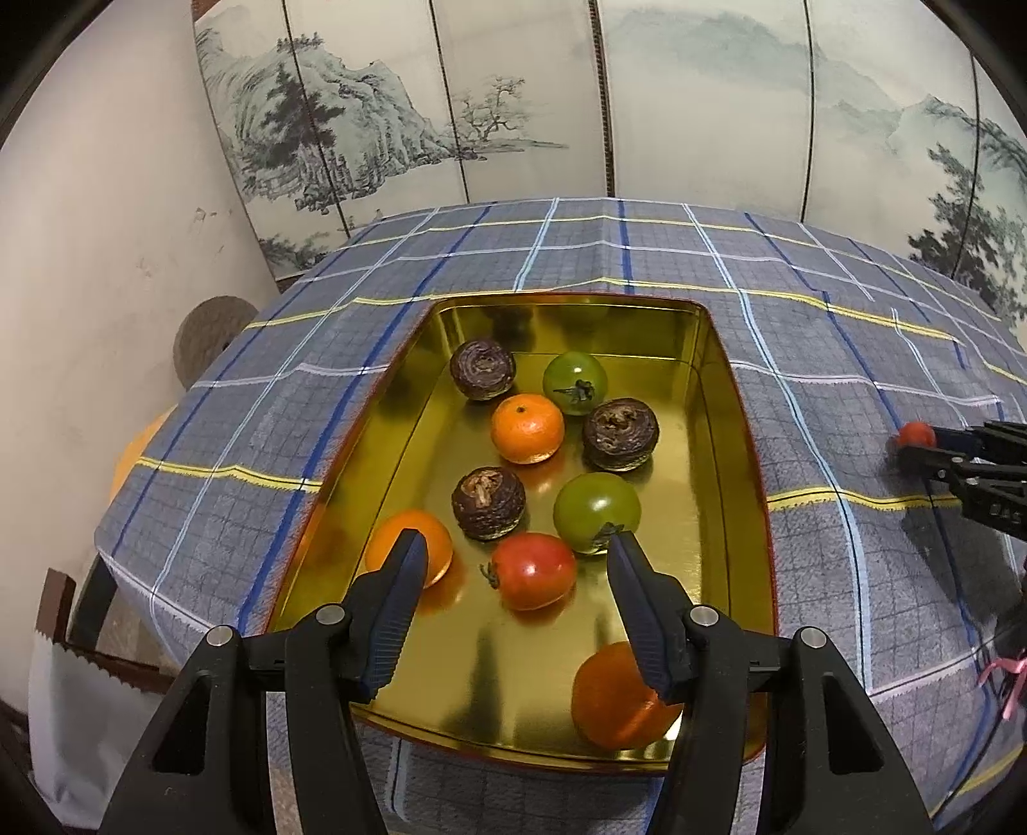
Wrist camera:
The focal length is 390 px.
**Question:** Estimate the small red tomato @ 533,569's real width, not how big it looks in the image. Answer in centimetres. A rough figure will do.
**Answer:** approx. 3 centimetres

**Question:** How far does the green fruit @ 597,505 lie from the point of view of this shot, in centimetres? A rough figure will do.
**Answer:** approx. 15 centimetres

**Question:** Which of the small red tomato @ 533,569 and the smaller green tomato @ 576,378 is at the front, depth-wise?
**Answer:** the small red tomato

